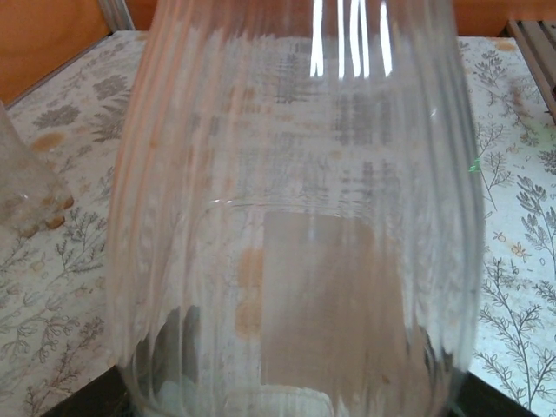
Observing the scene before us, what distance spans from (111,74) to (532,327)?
611 millimetres

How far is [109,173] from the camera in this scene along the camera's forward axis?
1.203 feet

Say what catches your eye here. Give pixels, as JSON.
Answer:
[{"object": "bottle", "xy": [295, 218]}]

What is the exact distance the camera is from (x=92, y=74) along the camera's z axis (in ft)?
1.777

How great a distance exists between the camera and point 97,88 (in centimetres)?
50.7

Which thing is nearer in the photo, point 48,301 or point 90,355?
point 90,355

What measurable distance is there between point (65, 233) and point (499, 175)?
0.412 metres

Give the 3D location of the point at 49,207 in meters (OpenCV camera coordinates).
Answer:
(-0.226, -0.001, 0.332)

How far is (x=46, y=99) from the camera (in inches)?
19.55

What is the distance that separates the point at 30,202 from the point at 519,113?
53.7 centimetres

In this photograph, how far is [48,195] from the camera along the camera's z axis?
343mm

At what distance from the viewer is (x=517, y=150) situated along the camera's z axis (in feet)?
1.115

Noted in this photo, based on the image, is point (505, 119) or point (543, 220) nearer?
point (543, 220)

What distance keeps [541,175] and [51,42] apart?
751mm

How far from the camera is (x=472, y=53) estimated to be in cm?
48.8

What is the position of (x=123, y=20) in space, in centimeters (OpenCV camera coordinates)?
(-32.1, -38.8, 69.5)

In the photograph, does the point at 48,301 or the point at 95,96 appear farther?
the point at 95,96

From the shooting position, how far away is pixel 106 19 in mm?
697
